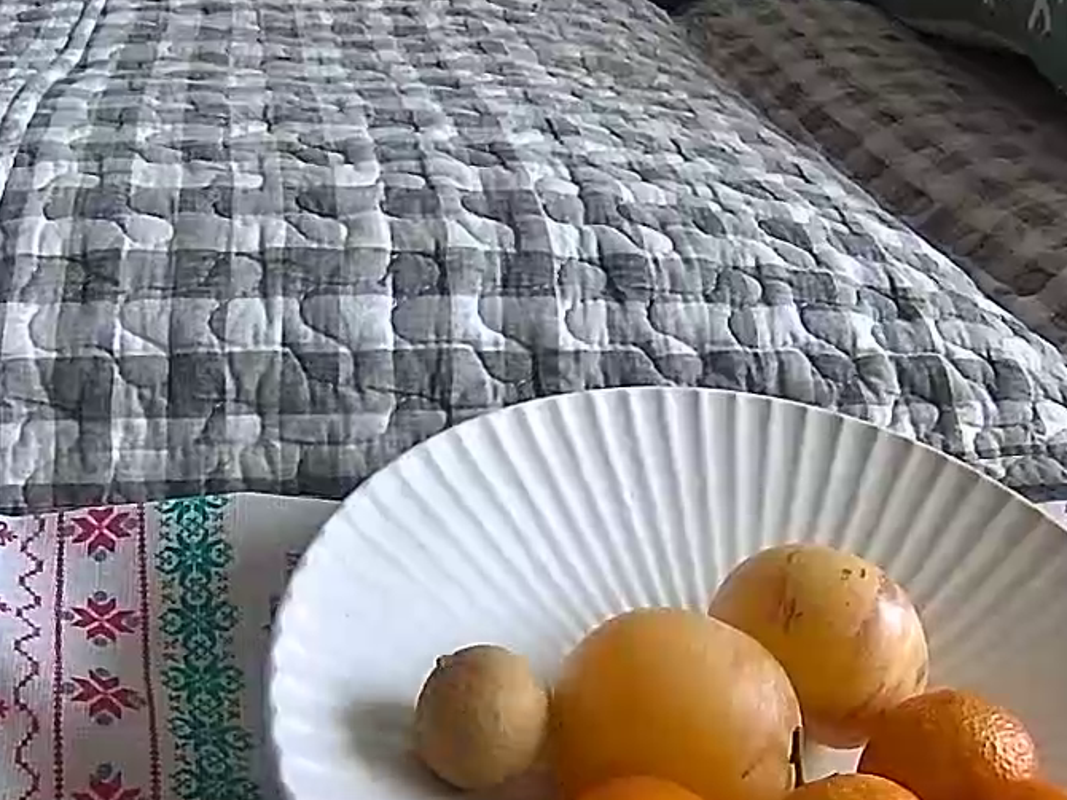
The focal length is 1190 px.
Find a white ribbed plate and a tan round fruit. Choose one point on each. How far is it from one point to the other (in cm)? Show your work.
White ribbed plate: pixel (534, 521), depth: about 28.0 cm
Tan round fruit: pixel (843, 628), depth: about 23.4 cm
Gap across the image: about 6.5 cm
Depth gap = 28.0 - 23.4 = 4.6 cm
Total distance = sqrt(gap across the image^2 + depth gap^2) = sqrt(6.5^2 + 4.6^2) = 8.0 cm
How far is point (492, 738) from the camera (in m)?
0.21
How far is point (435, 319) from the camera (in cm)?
31.9
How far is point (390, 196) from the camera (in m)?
0.34
